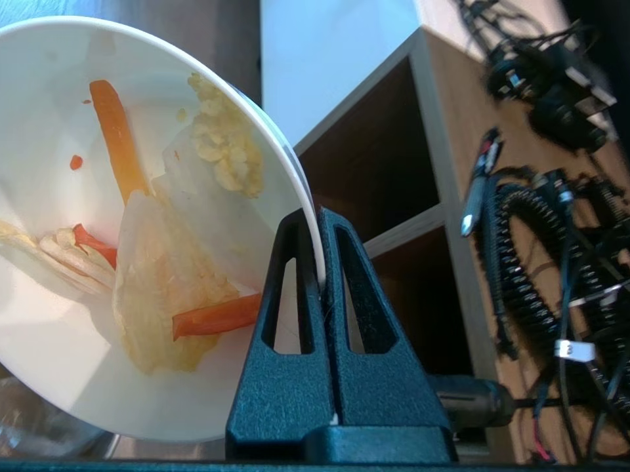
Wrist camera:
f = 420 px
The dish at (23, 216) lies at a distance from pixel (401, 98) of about 41.6cm.
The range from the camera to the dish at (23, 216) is 14.2cm.
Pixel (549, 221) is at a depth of 36.4cm.
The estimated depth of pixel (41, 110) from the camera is 12.6cm.
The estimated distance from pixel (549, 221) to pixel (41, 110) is 36.8cm.
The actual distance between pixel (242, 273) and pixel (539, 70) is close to 43.7cm.
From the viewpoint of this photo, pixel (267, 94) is 76.8cm away.
